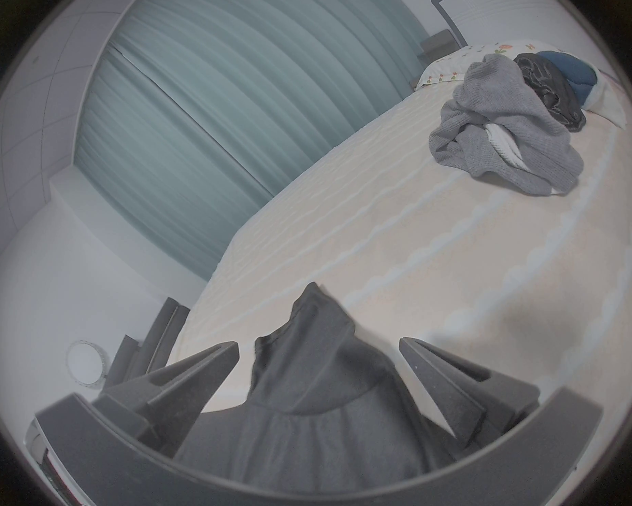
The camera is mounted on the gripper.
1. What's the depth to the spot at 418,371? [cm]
Approximately 6.5 cm.
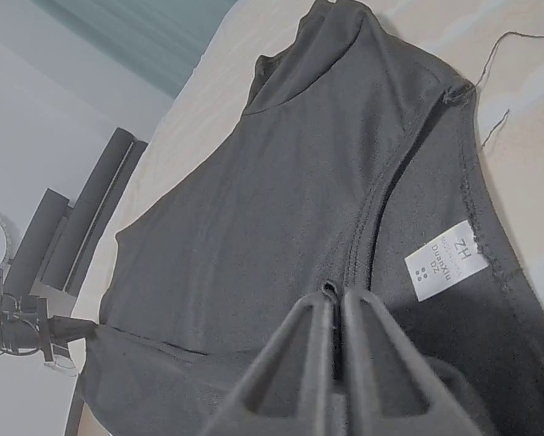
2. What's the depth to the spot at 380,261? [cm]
Approximately 14.4 cm.
